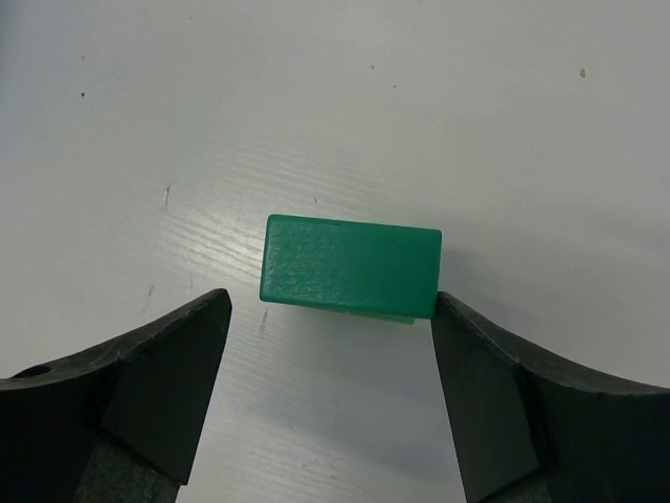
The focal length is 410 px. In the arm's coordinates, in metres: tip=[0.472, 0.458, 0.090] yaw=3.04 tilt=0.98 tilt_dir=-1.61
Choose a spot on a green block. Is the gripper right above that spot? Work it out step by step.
Green block: pixel (351, 262)
Going straight down, the gripper lands at: (328, 301)
Gap right in the picture ≈ 0.010 m
Gap up in the picture ≈ 0.013 m
Picture right, in the arm's axes = (cos(yaw), sin(yaw)) = (cos(3.04), sin(3.04)) = (-0.995, 0.101)
Picture up, in the arm's axes = (-sin(yaw), cos(yaw)) = (-0.101, -0.995)
Move = gap right * picture right + gap up * picture up = 0.010 * (-0.995, 0.101) + 0.013 * (-0.101, -0.995) = (-0.011, -0.012) m
New position = tip + move = (0.472, 0.458) + (-0.011, -0.012) = (0.461, 0.446) m
Length of the move = sqrt((-0.011)^2 + (-0.012)^2) = 0.016 m
Lined up (within 0.02 m)? 0.016 < 0.02, so yes
